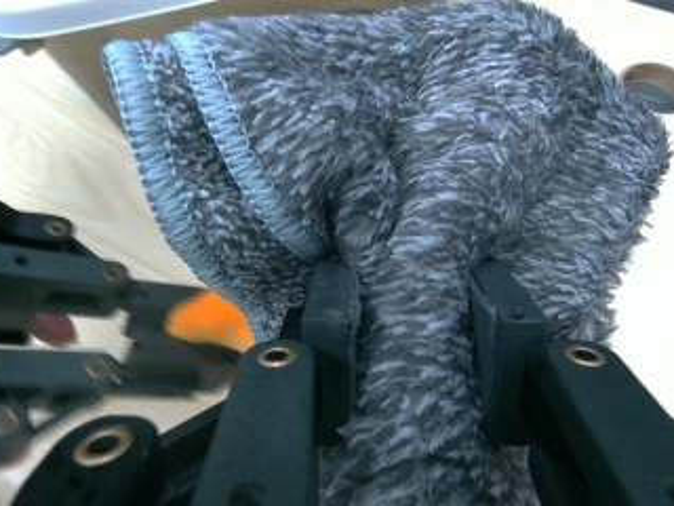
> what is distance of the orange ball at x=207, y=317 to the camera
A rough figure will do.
Looks like 6 inches.
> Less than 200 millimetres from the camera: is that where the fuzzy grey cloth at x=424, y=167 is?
yes
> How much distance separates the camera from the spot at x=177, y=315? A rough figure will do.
That's 6 inches.
